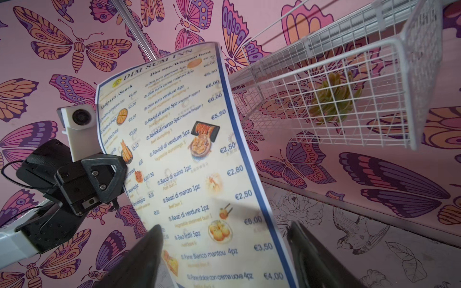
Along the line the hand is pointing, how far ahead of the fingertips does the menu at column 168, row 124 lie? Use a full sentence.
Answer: The approach-axis offset between the TCP and the menu at column 168, row 124 is 7.6 cm.
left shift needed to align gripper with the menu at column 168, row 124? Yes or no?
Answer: Yes.
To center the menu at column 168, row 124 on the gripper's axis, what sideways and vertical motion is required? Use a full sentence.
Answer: To line the gripper up with the menu at column 168, row 124 in its own frame, it should move 5.4 cm to the left and 3.5 cm up.
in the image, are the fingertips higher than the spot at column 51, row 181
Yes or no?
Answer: No.
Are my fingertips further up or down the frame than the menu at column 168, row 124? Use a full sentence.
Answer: The fingertips are further down in the frame.
